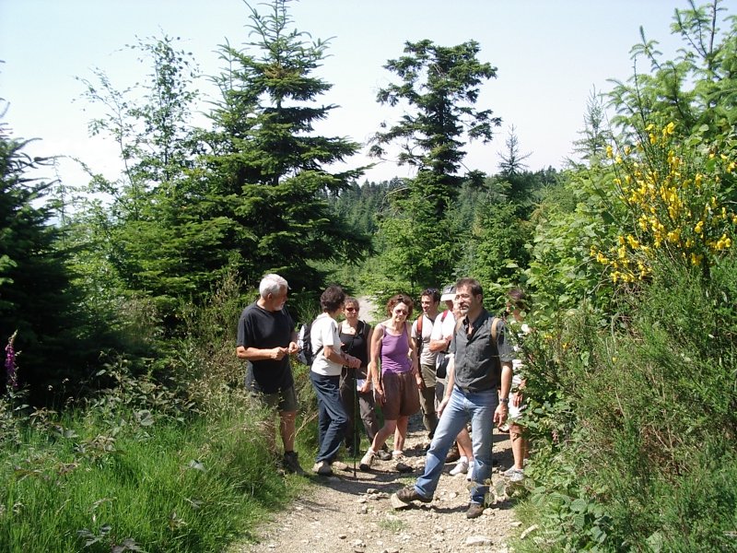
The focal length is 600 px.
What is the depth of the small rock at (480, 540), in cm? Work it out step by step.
Endpoints: (465, 541), (492, 541)
Physical size ~ 22.0 cm
Size in the image = 492 - 465 = 27 px
Depth = focal length * physical size / size in the image = 600 * 22.0 / 27 = 488.9 cm
